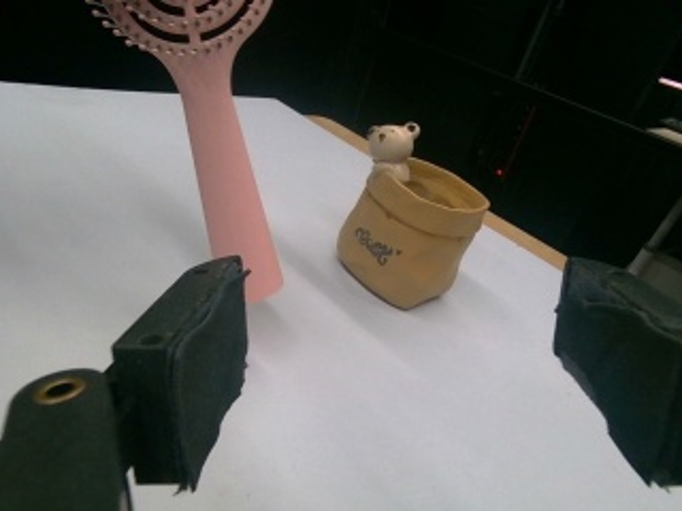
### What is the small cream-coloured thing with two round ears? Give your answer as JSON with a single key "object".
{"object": "bear figurine"}

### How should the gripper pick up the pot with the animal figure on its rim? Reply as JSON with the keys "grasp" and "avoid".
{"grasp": "gently around the sides of the pot's body, keeping it upright", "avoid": "pulling on or squeezing the little figure on the rim"}

### Quick check: how far is the small bear @ x=395, y=143 from the brush handle @ x=222, y=179?
Between the small bear @ x=395, y=143 and the brush handle @ x=222, y=179, the distance is 11.8 centimetres.

### I want to know how far the small bear @ x=395, y=143 is from the camera.
The small bear @ x=395, y=143 appears at a camera distance of 27.6 centimetres.

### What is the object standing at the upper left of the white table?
A pink hairbrush

### Does the brush handle @ x=222, y=179 sit beyond the 35 centimetres mark from the camera?
no

